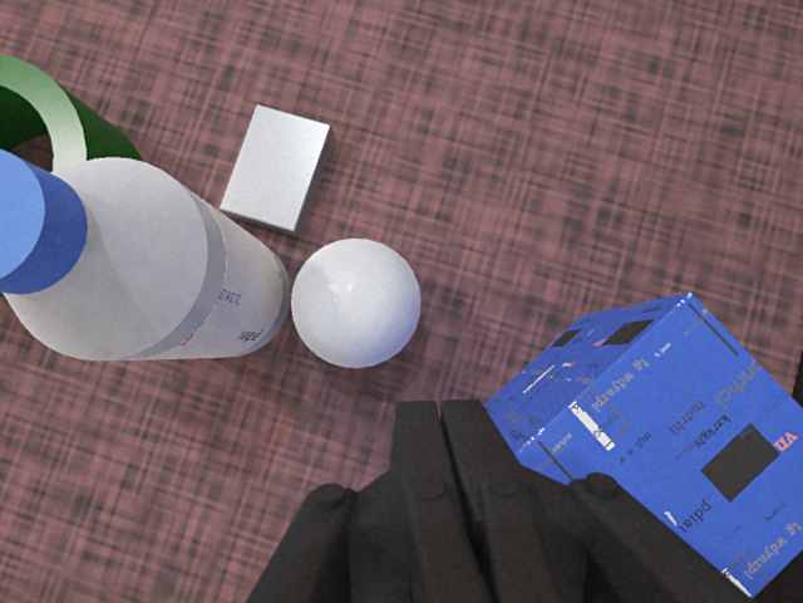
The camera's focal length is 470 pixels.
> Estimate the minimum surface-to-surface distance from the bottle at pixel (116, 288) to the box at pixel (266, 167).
approx. 0.3 inches
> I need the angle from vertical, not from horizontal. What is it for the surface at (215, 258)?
approx. 0 degrees
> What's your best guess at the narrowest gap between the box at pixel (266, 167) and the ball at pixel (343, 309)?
approx. 0.9 inches
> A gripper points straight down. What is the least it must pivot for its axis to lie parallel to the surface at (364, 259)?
approx. 55 degrees
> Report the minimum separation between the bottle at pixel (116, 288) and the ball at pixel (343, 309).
approx. 0.4 inches
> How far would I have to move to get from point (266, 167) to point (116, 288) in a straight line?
approx. 4.9 inches
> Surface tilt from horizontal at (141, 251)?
approx. 57 degrees
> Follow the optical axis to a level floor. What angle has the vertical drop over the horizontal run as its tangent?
approx. 84 degrees
